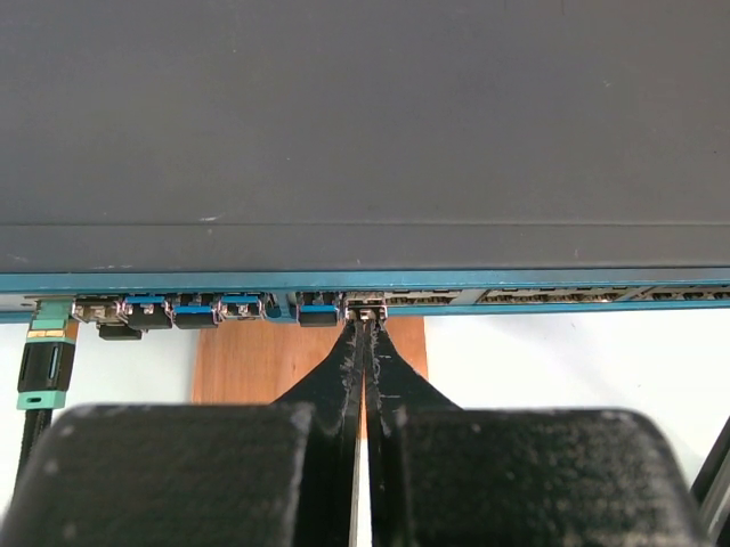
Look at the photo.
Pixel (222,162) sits 148 mm from the camera.
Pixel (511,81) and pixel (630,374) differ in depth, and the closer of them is pixel (511,81).
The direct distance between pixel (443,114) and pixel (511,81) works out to 35 mm.
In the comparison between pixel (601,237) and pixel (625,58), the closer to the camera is pixel (601,237).
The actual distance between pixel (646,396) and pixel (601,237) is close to 411 mm.
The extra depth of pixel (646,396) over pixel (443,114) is 307 mm.
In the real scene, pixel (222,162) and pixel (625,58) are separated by 174 mm, point to point.
